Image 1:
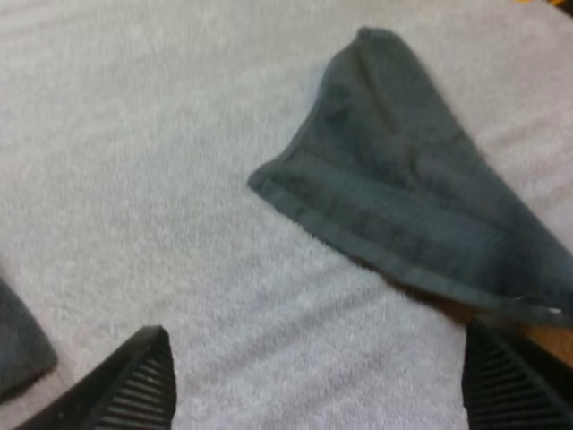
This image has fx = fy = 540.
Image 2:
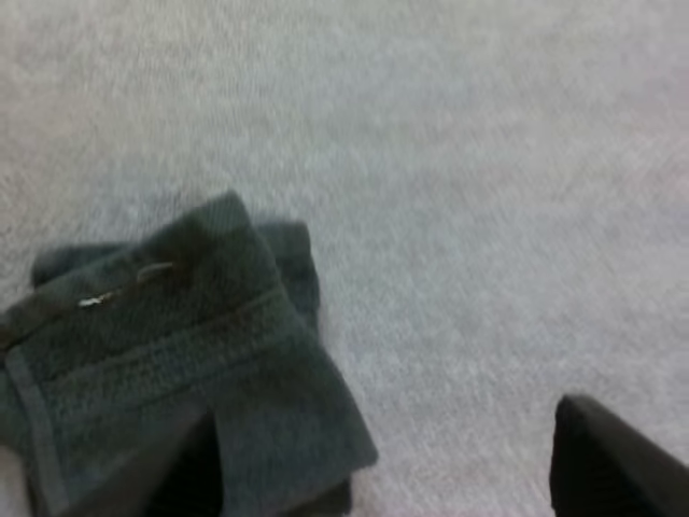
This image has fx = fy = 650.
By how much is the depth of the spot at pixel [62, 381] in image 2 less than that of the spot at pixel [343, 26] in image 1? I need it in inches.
12.2 in
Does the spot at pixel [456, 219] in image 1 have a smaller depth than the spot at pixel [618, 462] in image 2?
No
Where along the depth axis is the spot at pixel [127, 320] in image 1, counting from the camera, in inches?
14.0 in
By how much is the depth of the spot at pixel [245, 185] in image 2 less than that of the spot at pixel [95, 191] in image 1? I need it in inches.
2.7 in
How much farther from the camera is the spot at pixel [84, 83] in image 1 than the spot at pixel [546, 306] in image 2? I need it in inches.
4.5 in
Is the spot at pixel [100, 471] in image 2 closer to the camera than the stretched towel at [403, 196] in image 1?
Yes
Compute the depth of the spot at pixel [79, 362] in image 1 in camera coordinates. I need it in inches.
13.2 in
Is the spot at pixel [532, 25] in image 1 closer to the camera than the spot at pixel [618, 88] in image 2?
No
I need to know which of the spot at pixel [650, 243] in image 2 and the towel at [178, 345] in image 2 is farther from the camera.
The spot at pixel [650, 243] in image 2
